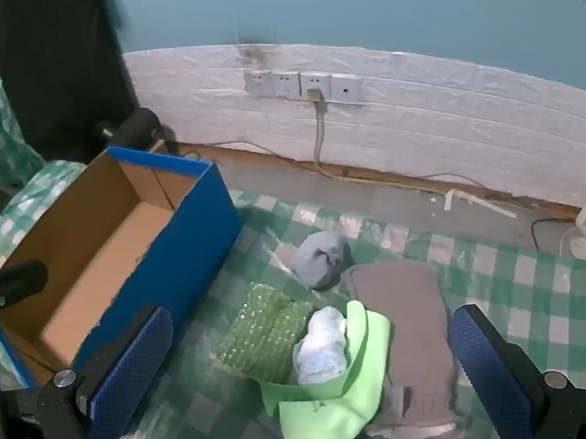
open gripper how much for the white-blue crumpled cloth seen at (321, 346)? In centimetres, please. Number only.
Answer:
4.8
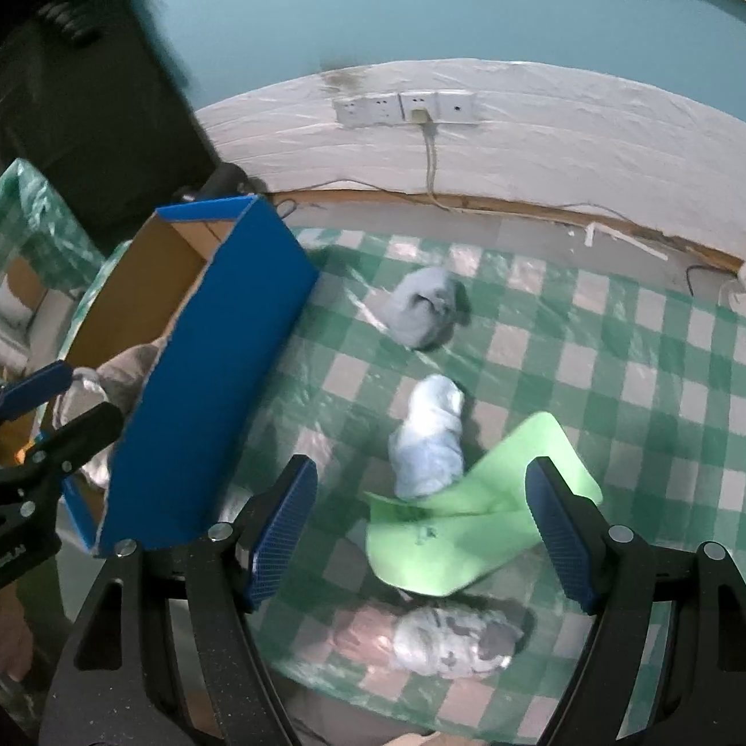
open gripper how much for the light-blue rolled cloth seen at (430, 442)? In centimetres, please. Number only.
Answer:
4.9
